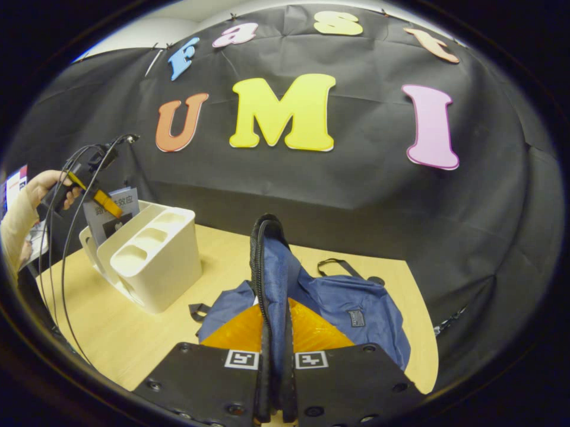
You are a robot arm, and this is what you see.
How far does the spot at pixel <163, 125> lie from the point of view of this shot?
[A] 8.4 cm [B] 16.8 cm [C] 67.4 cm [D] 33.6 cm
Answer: [C] 67.4 cm
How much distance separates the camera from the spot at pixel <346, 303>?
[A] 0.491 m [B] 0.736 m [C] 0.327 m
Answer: [C] 0.327 m
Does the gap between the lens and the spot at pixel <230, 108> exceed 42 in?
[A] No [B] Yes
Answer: [A] No
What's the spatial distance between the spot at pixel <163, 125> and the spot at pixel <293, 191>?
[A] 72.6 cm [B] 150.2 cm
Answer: [A] 72.6 cm
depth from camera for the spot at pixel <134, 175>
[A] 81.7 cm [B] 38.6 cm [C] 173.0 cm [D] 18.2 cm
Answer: [A] 81.7 cm
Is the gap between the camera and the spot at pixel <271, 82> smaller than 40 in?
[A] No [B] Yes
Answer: [B] Yes
